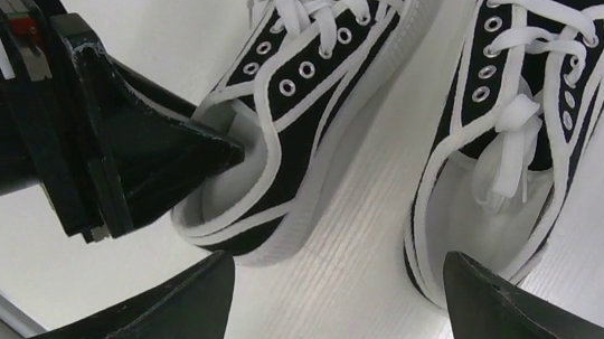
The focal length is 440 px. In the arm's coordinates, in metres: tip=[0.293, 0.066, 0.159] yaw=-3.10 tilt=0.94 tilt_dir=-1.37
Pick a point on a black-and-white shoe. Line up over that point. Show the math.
Black-and-white shoe: pixel (558, 5)
Where the gripper would land: (387, 242)
Gap right in the image ≈ 0.093 m
Gap up in the image ≈ 0.122 m
Image right, in the arm's axes = (cos(yaw), sin(yaw)) = (cos(-3.10), sin(-3.10)) = (-0.999, -0.042)
Image up, in the arm's axes = (-sin(yaw), cos(yaw)) = (0.042, -0.999)
Move = gap right × image right + gap up × image up = 0.093 × (-0.999, -0.042) + 0.122 × (0.042, -0.999) = (-0.088, -0.126) m
Goal = tip + move = (0.293, 0.066) + (-0.088, -0.126) = (0.205, -0.060) m
Length of the move = √((-0.088)² + (-0.126)²) = 0.154 m
Already lined up (within 0.02 m)? 0.154 ≥ 0.02, so no
